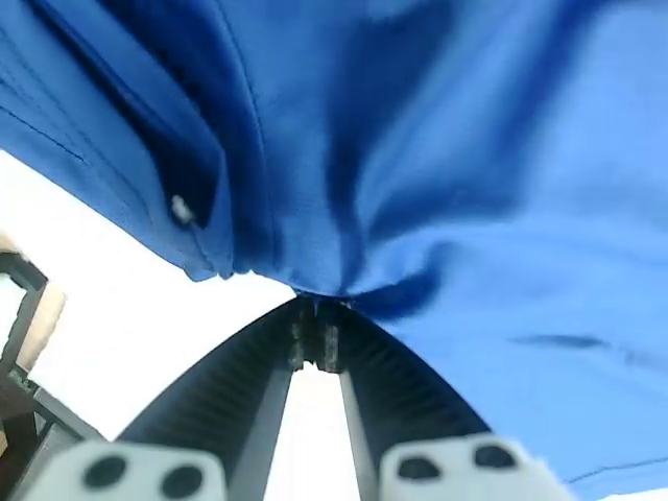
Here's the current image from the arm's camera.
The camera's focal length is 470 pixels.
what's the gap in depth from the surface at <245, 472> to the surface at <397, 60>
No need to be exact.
3 centimeters
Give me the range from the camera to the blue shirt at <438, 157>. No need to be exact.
13 centimeters
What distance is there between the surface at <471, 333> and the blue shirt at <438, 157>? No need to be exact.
7 centimeters
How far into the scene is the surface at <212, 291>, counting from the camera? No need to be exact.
18 centimeters
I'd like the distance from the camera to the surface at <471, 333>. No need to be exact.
17 centimeters
